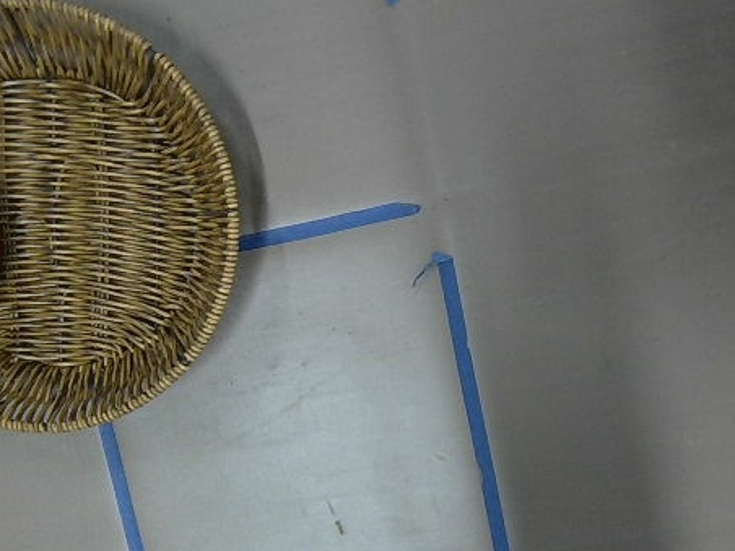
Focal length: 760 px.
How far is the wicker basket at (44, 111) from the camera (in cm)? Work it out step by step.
Actual size ≈ 24.1 cm
Edges: (59, 2), (59, 429)
Size in pixels = 429 − 2 = 427 px
Depth = focal length × actual size ÷ size in pixels = 760 × 24.1 ÷ 427 = 42.9 cm
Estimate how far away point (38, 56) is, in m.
0.441
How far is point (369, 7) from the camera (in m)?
0.443
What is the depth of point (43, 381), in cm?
46.6
